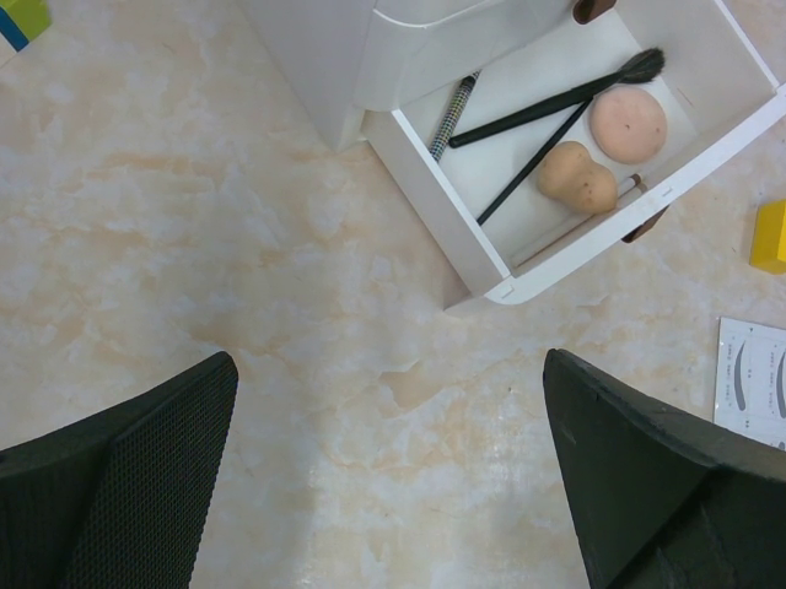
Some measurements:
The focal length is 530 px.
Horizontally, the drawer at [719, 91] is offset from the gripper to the right.
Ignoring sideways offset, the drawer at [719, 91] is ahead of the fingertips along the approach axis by 273 mm.
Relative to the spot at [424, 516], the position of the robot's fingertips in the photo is higher.
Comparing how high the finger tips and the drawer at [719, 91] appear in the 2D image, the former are lower.
